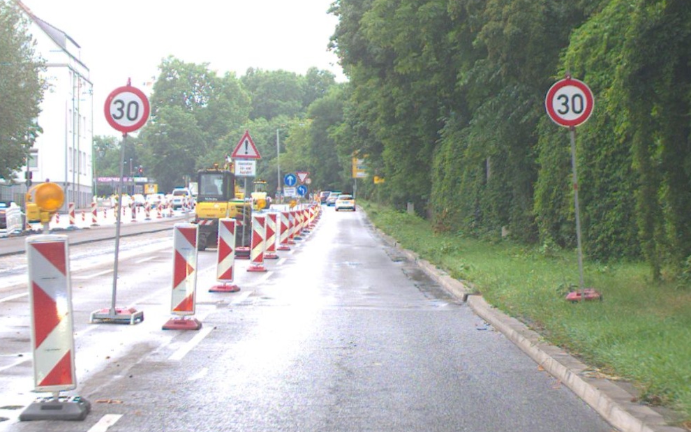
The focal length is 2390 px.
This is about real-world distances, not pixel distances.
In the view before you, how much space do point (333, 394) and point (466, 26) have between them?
43.6 metres

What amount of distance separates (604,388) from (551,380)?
2063 millimetres

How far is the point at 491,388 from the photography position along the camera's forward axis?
66.2ft

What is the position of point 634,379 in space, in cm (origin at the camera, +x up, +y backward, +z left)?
(-130, -1912, -232)

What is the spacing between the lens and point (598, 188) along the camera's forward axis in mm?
45420

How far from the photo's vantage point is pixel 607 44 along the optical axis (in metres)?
45.4

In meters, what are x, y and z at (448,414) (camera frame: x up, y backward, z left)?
(-1.44, -17.42, -0.75)

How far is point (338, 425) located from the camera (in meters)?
16.3

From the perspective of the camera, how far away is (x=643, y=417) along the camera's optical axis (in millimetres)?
16192

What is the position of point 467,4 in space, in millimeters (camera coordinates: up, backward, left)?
(5429, -61718, -3151)

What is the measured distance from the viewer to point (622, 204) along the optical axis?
45.1 metres

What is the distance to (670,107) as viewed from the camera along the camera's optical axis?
110 ft

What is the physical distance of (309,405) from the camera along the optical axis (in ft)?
59.0

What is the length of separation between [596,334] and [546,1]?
28.4m

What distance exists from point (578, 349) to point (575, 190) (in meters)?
29.0

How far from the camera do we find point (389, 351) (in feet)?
81.2

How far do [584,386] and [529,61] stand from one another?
3235 cm

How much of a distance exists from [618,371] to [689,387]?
10.1 feet
